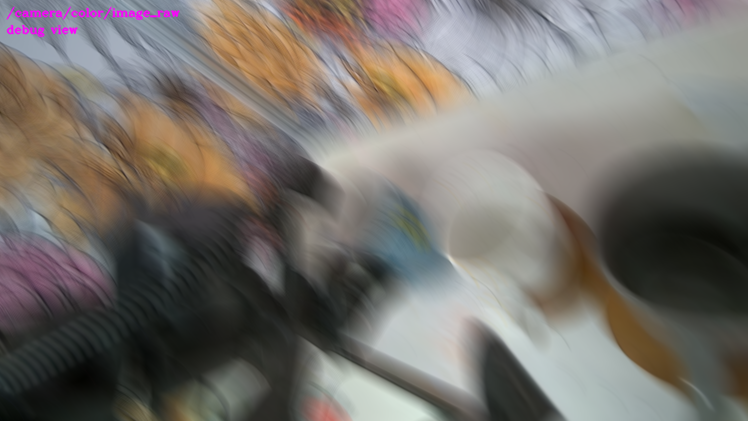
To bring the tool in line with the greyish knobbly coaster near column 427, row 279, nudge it right.
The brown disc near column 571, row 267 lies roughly 23.3 centimeters from the fingertips.
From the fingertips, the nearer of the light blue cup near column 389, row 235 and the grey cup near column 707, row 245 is the light blue cup.
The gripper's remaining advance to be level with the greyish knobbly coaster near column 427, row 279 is 20.7 centimeters.
